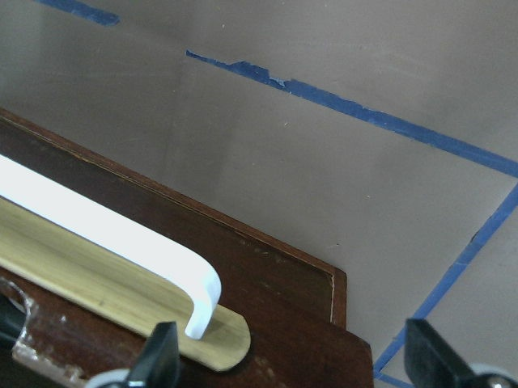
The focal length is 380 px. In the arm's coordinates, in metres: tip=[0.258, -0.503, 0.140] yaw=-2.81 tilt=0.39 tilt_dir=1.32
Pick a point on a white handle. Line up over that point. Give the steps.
White handle: at (58, 204)
Going straight down, the gripper lands at: (317, 190)
Error right in the picture ≈ -0.091 m
Error up in the picture ≈ 0.056 m, ignoring height (the point only appears below the landing spot because of the viewpoint)
Picture right, in the arm's axes = (cos(yaw), sin(yaw)) = (cos(-2.81), sin(-2.81)) = (-0.946, -0.326)
Picture up, in the arm's axes = (-sin(yaw), cos(yaw)) = (0.326, -0.946)
Move = error right × picture right + error up × picture up = -0.091 × (-0.946, -0.326) + 0.056 × (0.326, -0.946) = (0.104, -0.023) m
Goal = tip + move = (0.258, -0.503) + (0.104, -0.023) = (0.362, -0.526) m
Distance to move = √(0.104² + (-0.023)²) = 0.107 m
Already lined up (within 0.02 m)? 0.107 ≥ 0.02, so no
